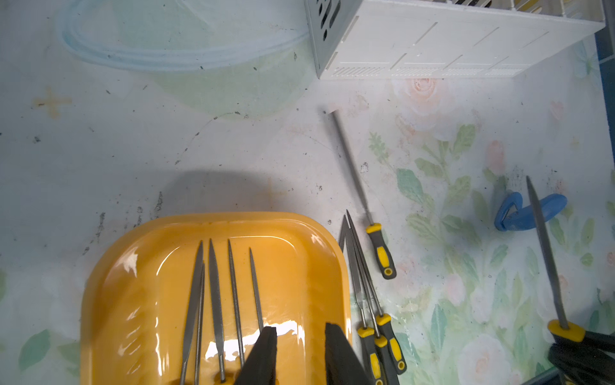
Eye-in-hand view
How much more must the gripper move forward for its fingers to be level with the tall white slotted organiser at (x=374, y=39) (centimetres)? 17.5 cm
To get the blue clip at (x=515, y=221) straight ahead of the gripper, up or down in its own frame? down
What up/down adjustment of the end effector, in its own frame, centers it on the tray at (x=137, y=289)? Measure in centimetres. 4.1 cm down
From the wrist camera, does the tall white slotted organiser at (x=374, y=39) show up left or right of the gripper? right
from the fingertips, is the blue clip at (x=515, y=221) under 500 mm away yep
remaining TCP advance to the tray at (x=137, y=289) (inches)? 2.4 in
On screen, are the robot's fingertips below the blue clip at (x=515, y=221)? yep
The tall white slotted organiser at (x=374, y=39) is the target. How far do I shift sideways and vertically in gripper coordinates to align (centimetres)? 6.7 cm to the right, 12.6 cm up
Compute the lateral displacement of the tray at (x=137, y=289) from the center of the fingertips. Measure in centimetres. 12.7 cm to the left
